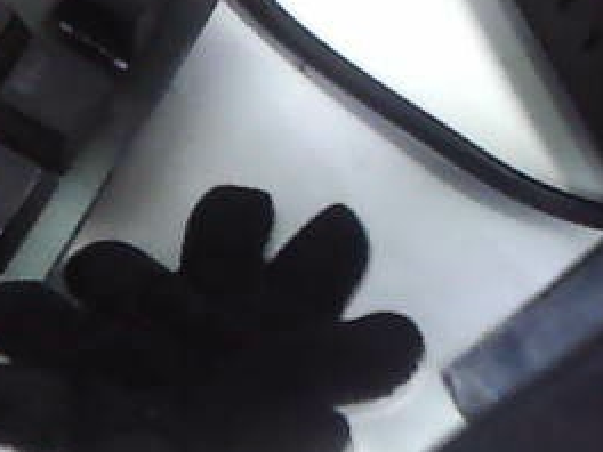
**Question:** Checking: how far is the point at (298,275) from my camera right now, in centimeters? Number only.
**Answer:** 19.8

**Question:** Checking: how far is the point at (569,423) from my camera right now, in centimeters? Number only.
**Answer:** 12.5

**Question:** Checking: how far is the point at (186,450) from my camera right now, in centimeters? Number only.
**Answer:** 16.4

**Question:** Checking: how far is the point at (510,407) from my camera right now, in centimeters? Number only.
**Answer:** 12.8

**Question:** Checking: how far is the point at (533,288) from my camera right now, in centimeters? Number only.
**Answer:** 26.7

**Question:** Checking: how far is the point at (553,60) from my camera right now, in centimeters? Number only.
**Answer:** 29.0

